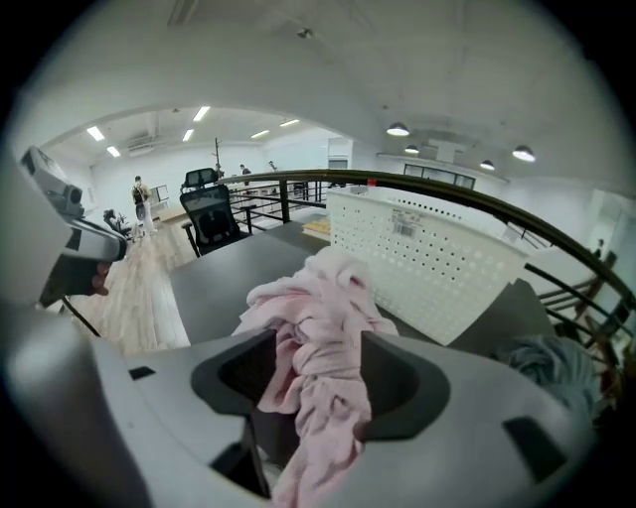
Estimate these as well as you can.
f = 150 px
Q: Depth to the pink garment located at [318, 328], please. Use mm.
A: 145 millimetres.
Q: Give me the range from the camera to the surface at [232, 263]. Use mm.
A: 436 millimetres.
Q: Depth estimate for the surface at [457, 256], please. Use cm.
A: 15.9 centimetres.
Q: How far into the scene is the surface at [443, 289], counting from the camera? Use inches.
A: 7.4 inches.
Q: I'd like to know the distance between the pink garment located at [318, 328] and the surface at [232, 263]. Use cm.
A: 40.5 centimetres.
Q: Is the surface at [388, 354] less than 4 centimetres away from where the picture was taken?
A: No.
